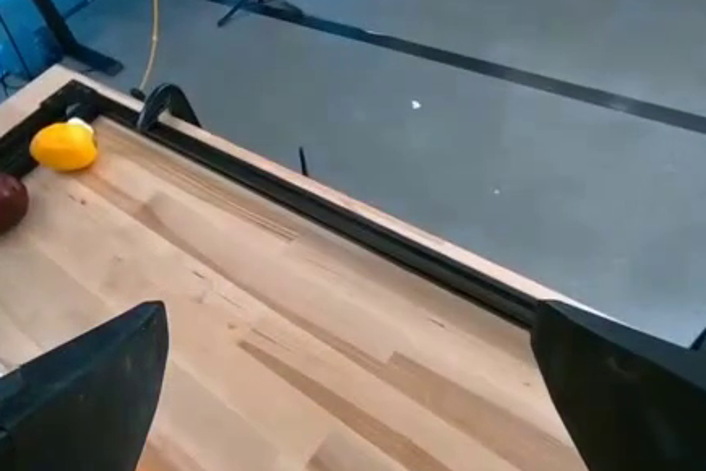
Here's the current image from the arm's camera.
Hooking the yellow lemon and towing it rightward across the picture would take it which way, away from the centre or toward the centre?
Toward the centre.

Which half of the picture would contain the yellow lemon, right or left, after a flip that keeps the left and right edges where they are?
Left.

